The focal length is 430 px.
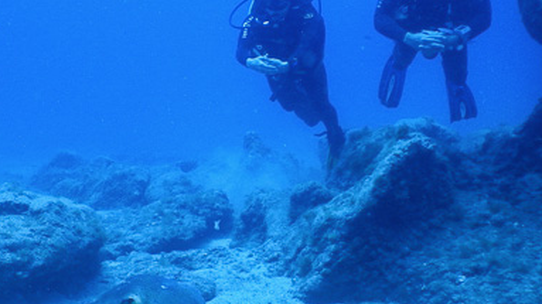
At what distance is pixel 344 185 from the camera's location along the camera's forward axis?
27.1ft

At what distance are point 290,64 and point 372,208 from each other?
11.0 feet

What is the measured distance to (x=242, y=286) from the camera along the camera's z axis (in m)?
6.68

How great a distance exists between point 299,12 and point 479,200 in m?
4.69

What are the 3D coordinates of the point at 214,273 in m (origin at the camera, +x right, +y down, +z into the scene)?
(-0.97, 2.04, 7.31)

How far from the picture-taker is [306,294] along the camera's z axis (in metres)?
5.86

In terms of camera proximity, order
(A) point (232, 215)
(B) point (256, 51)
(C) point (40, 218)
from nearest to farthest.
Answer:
(C) point (40, 218)
(B) point (256, 51)
(A) point (232, 215)

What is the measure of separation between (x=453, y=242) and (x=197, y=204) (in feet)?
17.9

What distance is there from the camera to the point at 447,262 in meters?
5.74

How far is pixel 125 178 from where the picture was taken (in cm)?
1365

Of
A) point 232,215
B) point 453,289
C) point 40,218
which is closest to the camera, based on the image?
point 453,289

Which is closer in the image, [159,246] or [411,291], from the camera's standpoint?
[411,291]

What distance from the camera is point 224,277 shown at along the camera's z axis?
7082 millimetres

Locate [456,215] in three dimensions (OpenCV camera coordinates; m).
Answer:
(2.48, 0.86, 6.27)

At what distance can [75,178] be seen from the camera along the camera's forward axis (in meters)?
16.5

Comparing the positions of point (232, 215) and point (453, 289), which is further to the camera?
point (232, 215)

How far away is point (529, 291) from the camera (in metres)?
5.05

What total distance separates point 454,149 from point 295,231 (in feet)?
9.48

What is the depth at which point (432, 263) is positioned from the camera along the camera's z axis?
5772mm

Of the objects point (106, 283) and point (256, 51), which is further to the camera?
point (256, 51)

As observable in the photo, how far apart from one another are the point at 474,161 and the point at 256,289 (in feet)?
12.8

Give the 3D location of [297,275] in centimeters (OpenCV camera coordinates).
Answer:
(36, 180, 652)

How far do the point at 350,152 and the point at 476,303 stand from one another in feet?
12.5
